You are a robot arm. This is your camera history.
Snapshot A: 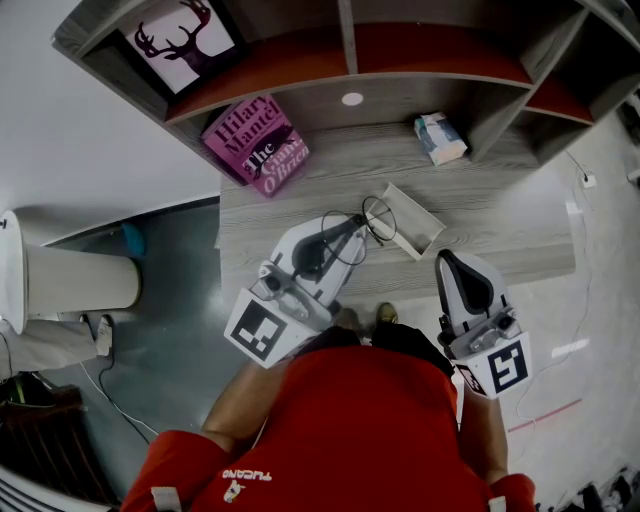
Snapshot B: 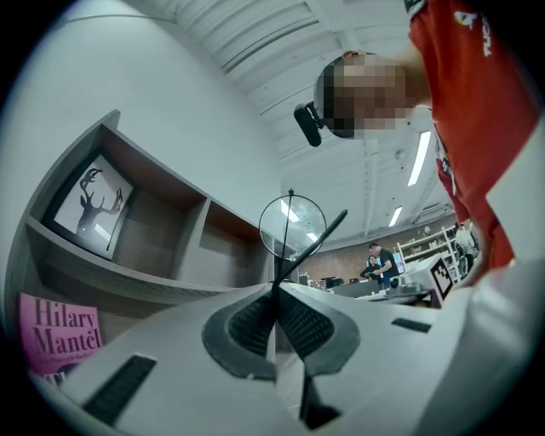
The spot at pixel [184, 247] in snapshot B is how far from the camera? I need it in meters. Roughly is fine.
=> approximately 0.3 m
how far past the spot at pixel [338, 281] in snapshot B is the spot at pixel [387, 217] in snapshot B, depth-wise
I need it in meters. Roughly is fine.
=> approximately 0.9 m
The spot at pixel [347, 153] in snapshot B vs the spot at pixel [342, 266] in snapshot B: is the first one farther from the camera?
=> no
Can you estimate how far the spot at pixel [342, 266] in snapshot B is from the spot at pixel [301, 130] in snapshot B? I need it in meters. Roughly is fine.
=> approximately 4.4 m
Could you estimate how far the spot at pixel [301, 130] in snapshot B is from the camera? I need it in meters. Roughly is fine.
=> approximately 1.6 m
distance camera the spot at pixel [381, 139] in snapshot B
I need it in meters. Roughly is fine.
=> approximately 1.5 m
